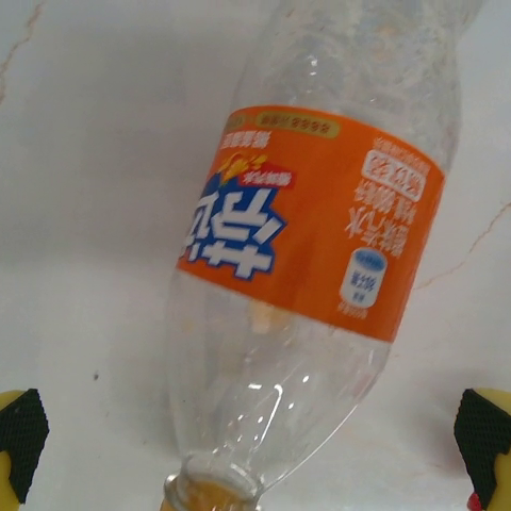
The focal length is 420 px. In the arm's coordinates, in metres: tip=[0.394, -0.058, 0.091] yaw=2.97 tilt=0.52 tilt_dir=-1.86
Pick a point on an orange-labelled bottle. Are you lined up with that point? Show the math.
Orange-labelled bottle: pixel (315, 234)
Where the gripper would land: (235, 356)
Error right in the image ≈ 0.016 m
Error up in the image ≈ 0.040 m
Image right, in the arm's axes = (cos(yaw), sin(yaw)) = (cos(2.97), sin(2.97)) = (-0.985, 0.171)
Image up, in the arm's axes = (-sin(yaw), cos(yaw)) = (-0.171, -0.985)
Move = error right × image right + error up × image up = 0.016 × (-0.985, 0.171) + 0.040 × (-0.171, -0.985) = (-0.023, -0.037) m
Target = tip + move = (0.394, -0.058) + (-0.023, -0.037) = (0.371, -0.095) m
Length of the move = √((-0.023)² + (-0.037)²) = 0.044 m
Lined up (within 0.02 m)? 0.044 ≥ 0.02, so no
